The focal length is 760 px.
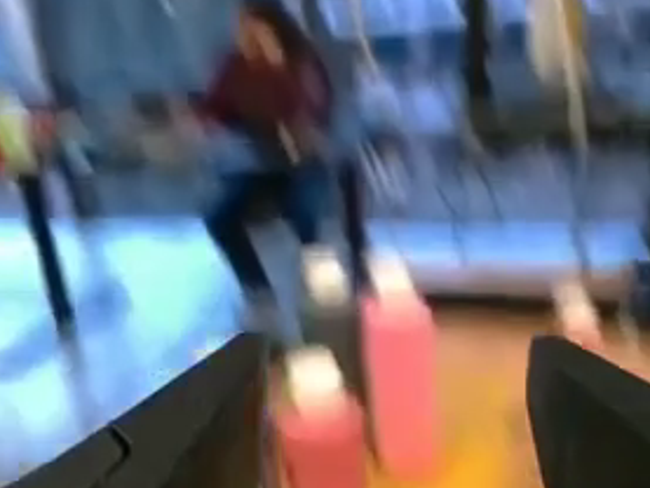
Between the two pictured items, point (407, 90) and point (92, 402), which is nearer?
point (92, 402)

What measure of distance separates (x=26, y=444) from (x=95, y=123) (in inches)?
46.94

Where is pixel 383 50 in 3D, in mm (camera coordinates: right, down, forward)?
(274, -906, 3539)

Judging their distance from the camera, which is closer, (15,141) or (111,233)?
(15,141)

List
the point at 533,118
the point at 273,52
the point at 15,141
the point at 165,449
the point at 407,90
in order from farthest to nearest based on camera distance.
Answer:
the point at 407,90 > the point at 273,52 > the point at 15,141 > the point at 533,118 > the point at 165,449

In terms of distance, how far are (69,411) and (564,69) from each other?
1.920 metres

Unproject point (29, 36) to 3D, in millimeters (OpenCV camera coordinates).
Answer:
(-1602, -1127, 4089)

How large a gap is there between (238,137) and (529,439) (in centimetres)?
196.4

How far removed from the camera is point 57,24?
4013mm

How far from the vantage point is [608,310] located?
813mm

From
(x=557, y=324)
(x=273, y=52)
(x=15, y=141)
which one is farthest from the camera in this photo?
(x=273, y=52)

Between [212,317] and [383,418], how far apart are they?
8.661ft

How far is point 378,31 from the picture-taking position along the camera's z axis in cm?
351.6

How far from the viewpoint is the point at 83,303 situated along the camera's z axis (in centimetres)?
346.1

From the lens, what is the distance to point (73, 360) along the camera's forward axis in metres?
2.918

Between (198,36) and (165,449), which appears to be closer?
(165,449)

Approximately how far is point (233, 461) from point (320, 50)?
113.31 inches

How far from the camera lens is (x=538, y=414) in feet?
0.332

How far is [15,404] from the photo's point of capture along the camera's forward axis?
2607 mm

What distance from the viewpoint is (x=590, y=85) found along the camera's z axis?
132.6 centimetres

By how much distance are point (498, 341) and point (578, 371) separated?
0.724 meters

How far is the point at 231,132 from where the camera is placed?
2.535 m

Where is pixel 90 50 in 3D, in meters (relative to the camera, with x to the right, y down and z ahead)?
(-1.243, -1.027, 4.005)
